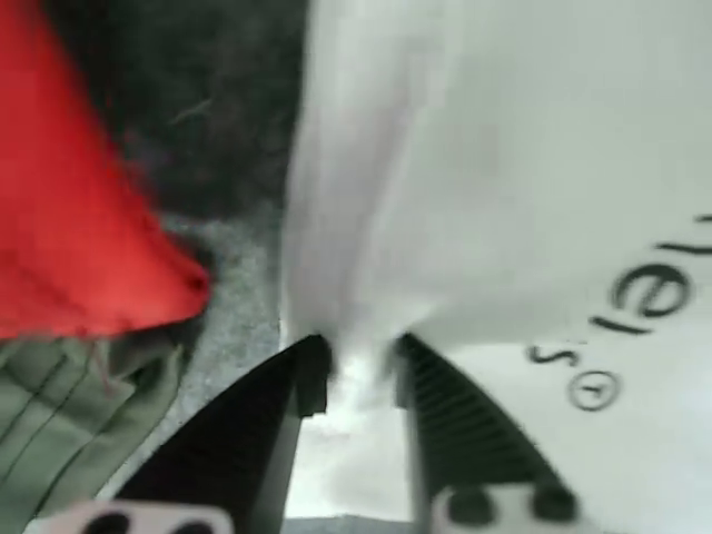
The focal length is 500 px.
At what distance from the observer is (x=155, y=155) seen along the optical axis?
0.088 meters

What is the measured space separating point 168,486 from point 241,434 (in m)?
0.016

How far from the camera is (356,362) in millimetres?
117

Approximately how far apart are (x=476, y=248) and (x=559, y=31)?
39mm

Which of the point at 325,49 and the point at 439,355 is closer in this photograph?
the point at 325,49

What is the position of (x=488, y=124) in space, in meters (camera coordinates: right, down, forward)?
(0.023, -0.025, 0.086)

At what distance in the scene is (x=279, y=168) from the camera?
91 mm

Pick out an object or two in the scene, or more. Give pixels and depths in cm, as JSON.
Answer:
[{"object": "white shirt", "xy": [501, 168], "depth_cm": 8.9}]

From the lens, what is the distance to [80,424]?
0.127 m

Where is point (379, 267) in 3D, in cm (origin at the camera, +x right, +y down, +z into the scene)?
(0.5, 0.0, 10.1)

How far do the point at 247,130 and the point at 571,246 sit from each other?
6.5cm

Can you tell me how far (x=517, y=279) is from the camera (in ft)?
0.339

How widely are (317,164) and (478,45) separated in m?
0.033

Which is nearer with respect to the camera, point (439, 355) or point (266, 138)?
point (266, 138)

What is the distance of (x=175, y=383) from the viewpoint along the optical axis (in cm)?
11.9

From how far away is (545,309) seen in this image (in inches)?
4.29

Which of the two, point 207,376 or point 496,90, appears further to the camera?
point 207,376

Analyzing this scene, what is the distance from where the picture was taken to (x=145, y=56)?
78 millimetres
